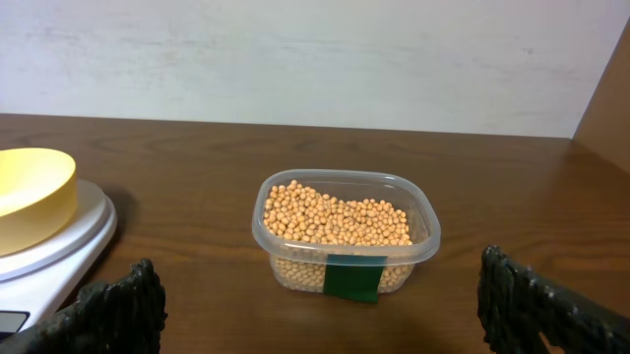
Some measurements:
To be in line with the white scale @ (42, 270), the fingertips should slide 228 mm to the left.
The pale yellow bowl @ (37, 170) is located 349 mm from the end effector's fingertips.
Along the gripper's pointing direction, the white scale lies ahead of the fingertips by 136 mm.
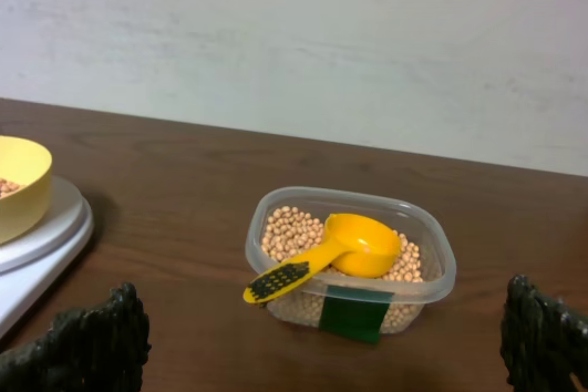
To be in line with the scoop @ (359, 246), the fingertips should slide 31 mm to the right.
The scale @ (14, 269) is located 291 mm from the end effector's fingertips.
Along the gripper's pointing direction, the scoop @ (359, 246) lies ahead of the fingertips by 168 mm.
